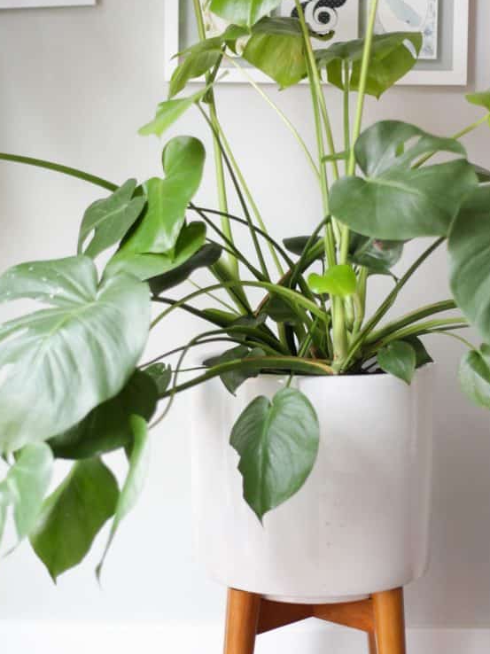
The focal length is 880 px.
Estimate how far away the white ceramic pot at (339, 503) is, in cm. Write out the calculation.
Opposite edges: (192, 480), (431, 480)
Physical size ≈ 28.3 cm
Size in the image = 431 - 192 = 239 px
Distance from the camera = focal length * physical size / size in the image = 880 * 28.3 / 239 = 104.2 cm
